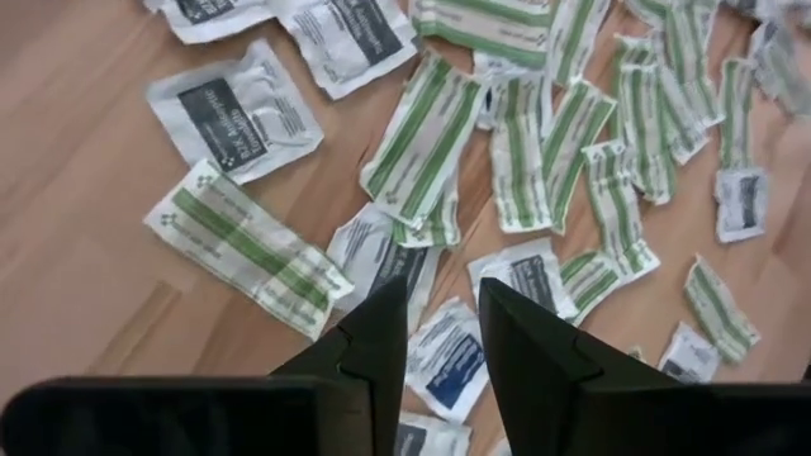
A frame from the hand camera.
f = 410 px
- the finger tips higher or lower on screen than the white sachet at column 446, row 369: Higher.
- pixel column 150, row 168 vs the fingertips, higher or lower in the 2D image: Higher.
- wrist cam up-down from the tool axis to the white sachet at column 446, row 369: Down: 3.2 inches.
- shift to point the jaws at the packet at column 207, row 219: Left: 3.6 inches, then up: 0.1 inches.
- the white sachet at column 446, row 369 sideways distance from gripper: Right: 0.4 inches.
